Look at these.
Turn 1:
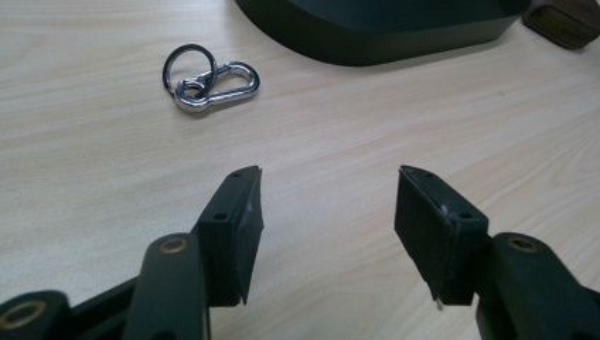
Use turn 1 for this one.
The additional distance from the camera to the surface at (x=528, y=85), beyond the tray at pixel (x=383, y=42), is 7 centimetres.
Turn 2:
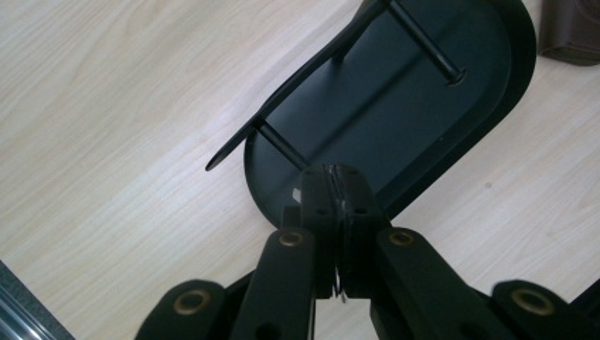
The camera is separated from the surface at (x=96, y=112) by 29 centimetres.
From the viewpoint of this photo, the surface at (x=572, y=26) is 27 centimetres away.
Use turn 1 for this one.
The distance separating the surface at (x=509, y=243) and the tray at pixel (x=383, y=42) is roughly 16 centimetres.
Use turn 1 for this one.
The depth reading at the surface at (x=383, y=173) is 18 centimetres.
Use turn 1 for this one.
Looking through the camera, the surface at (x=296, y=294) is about 14 centimetres away.
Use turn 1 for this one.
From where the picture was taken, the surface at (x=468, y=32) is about 24 centimetres away.
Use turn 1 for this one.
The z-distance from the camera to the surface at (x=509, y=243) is 7 centimetres.
